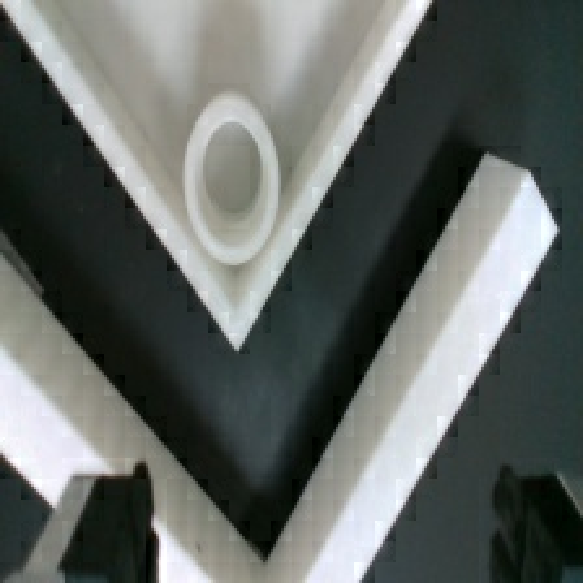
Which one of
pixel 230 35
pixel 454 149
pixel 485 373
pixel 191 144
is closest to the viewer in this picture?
pixel 191 144

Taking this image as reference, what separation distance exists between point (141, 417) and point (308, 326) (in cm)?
7.6

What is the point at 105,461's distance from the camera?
0.154 metres

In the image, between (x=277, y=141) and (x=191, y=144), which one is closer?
(x=191, y=144)

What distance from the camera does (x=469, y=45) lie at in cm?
17.4

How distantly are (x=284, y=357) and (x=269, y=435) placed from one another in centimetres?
2.3

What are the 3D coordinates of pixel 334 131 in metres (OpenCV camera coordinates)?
(0.013, -0.030, 0.142)

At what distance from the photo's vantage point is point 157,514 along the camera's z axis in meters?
0.161

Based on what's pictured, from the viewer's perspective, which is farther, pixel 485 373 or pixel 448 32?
pixel 485 373

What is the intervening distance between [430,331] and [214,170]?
3.73 inches

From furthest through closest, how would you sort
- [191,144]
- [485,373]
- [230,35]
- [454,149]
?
1. [485,373]
2. [454,149]
3. [230,35]
4. [191,144]

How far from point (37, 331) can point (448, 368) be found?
15.9cm

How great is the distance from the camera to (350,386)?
0.630 ft

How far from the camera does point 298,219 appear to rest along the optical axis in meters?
0.144

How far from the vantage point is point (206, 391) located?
0.182 meters

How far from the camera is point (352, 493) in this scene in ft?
0.563

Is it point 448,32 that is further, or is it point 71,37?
point 448,32

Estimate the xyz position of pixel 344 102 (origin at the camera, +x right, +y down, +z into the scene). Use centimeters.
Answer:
(1.8, -3.7, 14.7)

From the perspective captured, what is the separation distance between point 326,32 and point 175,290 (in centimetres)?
8.5

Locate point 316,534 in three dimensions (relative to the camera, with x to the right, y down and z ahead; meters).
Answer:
(0.009, 0.060, 0.178)

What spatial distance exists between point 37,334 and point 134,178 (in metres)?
0.056

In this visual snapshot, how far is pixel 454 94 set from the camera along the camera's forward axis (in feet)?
0.577

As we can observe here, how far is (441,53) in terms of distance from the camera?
172 millimetres
